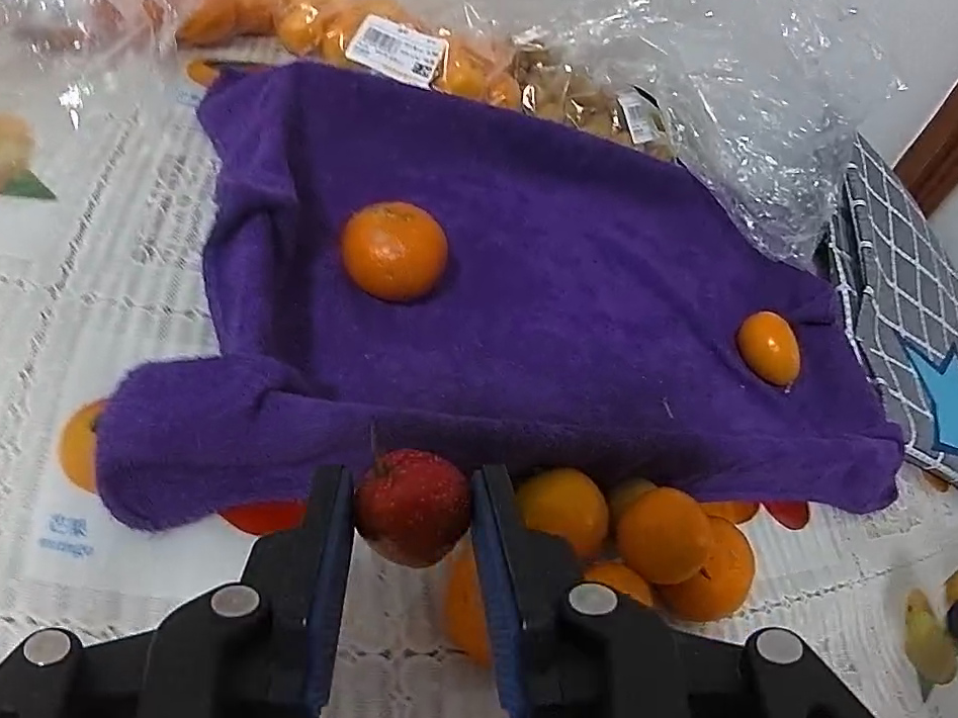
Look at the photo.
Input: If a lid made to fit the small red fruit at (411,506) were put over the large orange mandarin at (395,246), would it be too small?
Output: yes
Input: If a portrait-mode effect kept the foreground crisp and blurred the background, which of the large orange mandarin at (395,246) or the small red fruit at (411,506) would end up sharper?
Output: the small red fruit
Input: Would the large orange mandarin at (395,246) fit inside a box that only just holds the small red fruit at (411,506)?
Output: no
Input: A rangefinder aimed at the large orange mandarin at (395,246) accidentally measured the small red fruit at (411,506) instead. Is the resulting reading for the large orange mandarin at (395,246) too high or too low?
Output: too low
